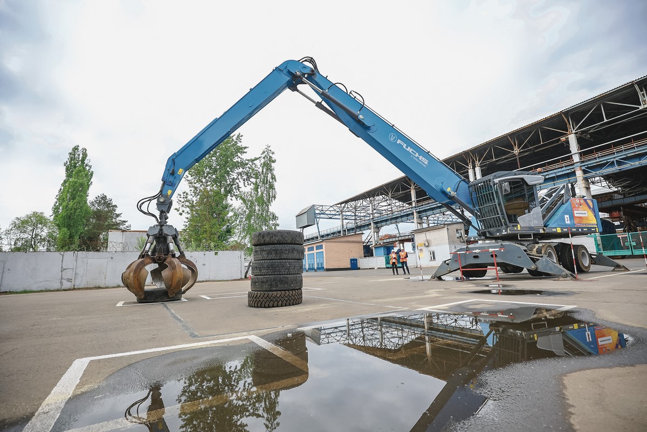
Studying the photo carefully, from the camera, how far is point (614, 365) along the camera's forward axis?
6.50 feet

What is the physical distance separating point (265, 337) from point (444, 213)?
38482 millimetres

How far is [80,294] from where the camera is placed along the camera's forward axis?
42.2 feet

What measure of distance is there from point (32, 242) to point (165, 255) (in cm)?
5156

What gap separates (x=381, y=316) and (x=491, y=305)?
6.46 ft

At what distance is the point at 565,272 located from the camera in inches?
316

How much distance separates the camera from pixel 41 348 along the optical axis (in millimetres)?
3096

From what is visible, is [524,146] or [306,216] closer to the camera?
[524,146]

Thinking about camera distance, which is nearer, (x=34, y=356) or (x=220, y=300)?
(x=34, y=356)

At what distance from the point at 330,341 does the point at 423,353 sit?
955 millimetres

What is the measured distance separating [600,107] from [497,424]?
3107 centimetres

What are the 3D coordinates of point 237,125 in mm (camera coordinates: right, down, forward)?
(-2477, -2617, 8242)

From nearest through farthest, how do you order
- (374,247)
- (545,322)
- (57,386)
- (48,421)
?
(48,421) → (57,386) → (545,322) → (374,247)

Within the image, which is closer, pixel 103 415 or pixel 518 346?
pixel 103 415

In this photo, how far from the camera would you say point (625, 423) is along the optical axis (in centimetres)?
128

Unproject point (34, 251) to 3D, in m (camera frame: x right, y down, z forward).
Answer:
(-17.03, 2.08, 16.88)

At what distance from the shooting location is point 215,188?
26.0 metres

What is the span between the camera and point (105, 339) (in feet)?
11.3

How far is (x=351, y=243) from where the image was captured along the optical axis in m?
43.3

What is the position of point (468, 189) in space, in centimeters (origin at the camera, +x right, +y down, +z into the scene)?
(514, -92, 1012)

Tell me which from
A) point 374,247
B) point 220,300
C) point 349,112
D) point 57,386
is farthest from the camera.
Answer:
point 374,247

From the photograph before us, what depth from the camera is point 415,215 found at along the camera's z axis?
1501 inches

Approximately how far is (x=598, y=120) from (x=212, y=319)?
35495 millimetres
